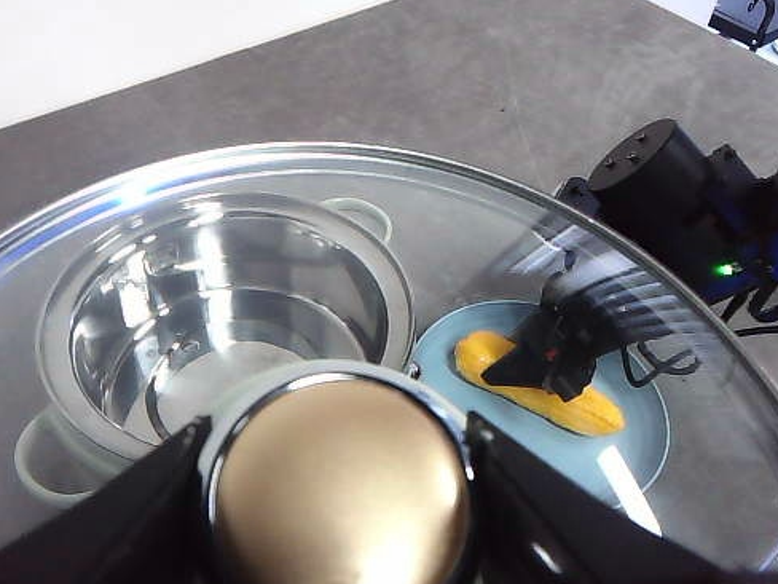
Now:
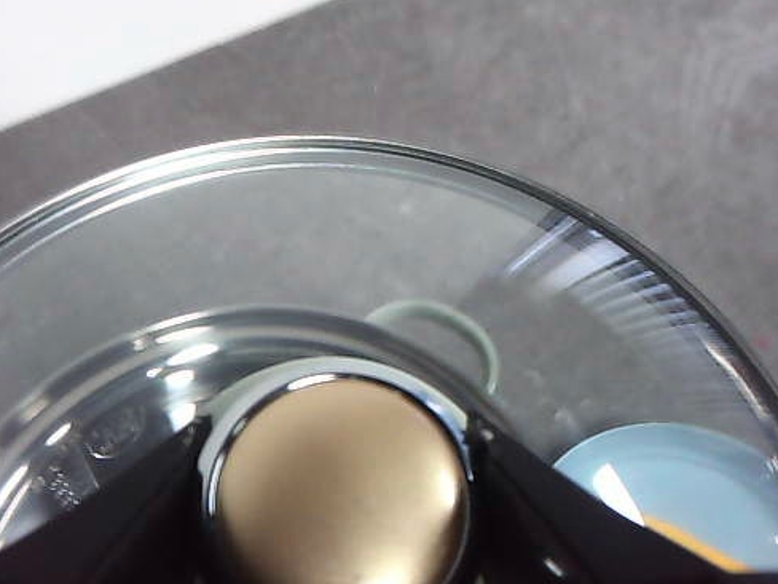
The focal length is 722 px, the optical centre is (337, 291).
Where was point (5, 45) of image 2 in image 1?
[90, 39]
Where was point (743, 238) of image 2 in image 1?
hidden
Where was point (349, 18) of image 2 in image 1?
[349, 33]
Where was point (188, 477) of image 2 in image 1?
on the gripper
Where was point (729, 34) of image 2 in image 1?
[647, 53]
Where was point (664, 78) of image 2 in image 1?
[586, 84]
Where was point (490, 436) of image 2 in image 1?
on the gripper
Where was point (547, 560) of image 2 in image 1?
on the gripper
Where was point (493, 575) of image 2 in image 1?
on the gripper
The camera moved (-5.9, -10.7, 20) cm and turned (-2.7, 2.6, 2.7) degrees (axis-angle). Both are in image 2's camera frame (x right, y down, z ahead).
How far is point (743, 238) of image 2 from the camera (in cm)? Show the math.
Same point in image 1: hidden, so can't triangulate
Depth ≈ 56.5 cm
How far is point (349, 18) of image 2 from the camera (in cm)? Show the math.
Same point in image 1: (349, 33)
Lens distortion: small
Without the rotation = (349, 33) rotated by (2.7, -2.6, -2.7) degrees = (303, -6)
Parallax in x = 303 − 349 = -46 px
Pixels from centre = 303 − 337 = -34 px
Depth = (focal length × move right − pixels from centre × move ahead) / parallax = (722 × (-5.9) − (-34) × 20) / (-46) = (-4259.8 − (-680)) / (-46) = -3579.8 / (-46) = 77.8 cm
